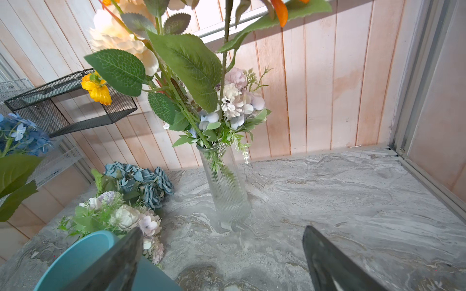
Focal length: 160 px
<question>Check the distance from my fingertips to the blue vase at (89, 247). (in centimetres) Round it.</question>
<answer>17 centimetres</answer>
